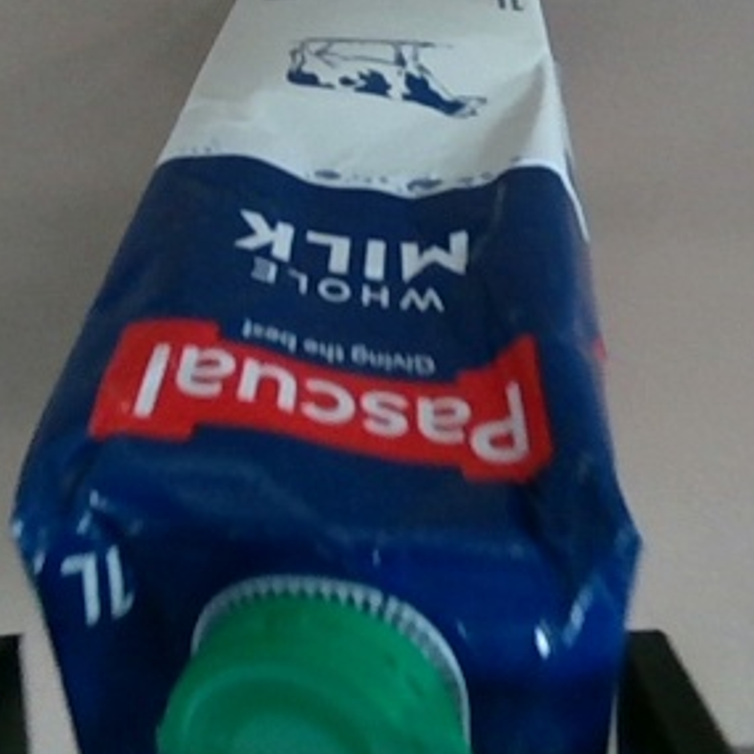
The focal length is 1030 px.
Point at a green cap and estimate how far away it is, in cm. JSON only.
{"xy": [318, 742], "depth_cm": 10.4}
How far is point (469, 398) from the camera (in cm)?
13.0
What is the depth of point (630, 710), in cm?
13.6
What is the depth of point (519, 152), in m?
0.182
